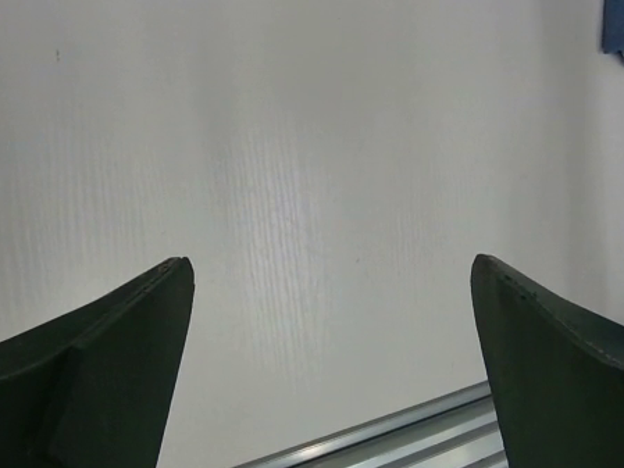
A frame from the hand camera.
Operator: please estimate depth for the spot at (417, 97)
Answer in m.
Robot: 0.407
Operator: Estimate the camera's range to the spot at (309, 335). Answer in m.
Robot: 0.391
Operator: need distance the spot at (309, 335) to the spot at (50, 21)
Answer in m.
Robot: 0.255
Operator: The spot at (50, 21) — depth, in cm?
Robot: 29.3
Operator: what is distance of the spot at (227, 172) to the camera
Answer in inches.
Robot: 13.7
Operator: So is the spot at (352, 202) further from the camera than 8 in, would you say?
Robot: yes
